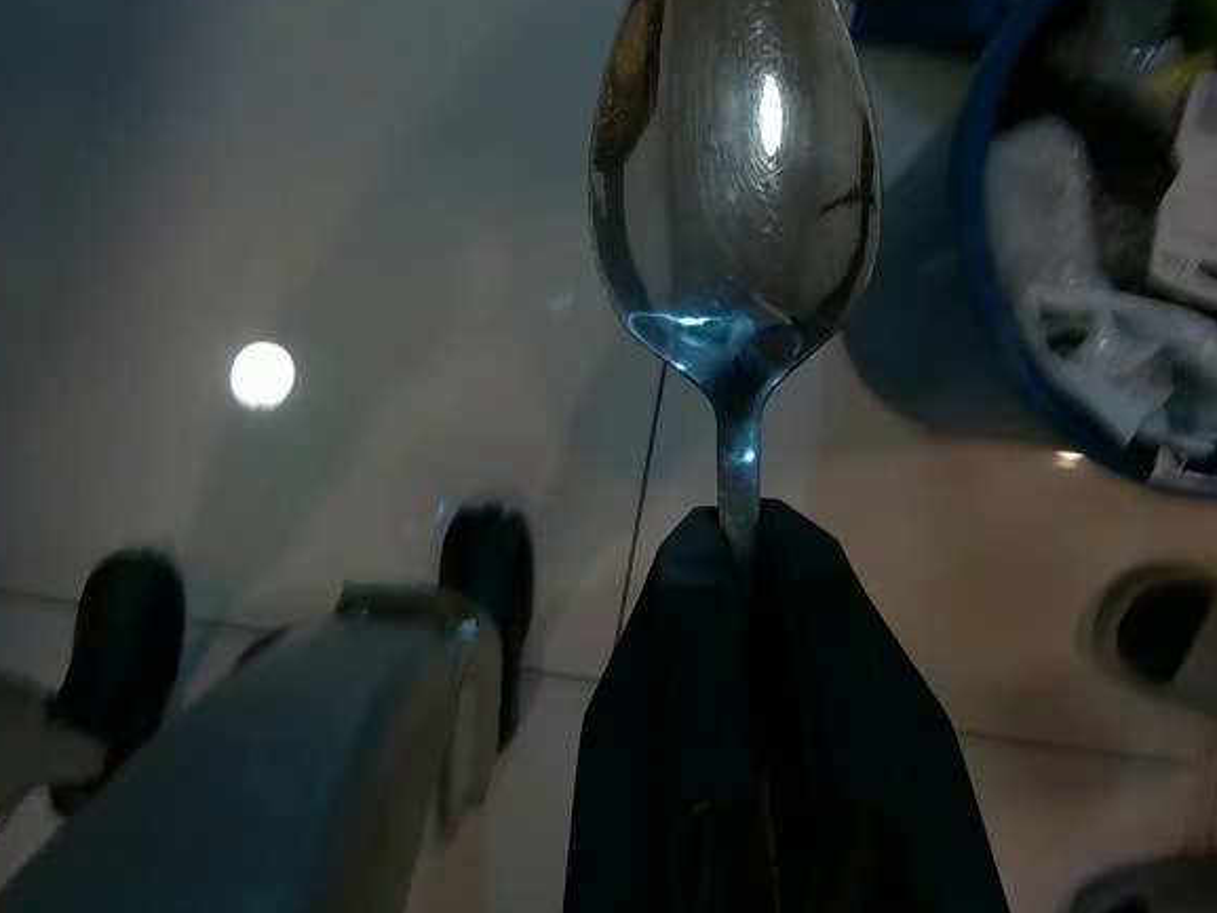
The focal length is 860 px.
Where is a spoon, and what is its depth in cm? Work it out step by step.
Location: (737, 140)
Edges: (593, 245), (876, 245)
Size in the image = 876 - 593 = 283 px
Actual size ≈ 4.0 cm
Distance from the camera = focal length * actual size / size in the image = 860 * 4.0 / 283 = 12.2 cm
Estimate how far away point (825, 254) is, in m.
0.115
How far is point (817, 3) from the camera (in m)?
0.111
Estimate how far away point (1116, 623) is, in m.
0.719
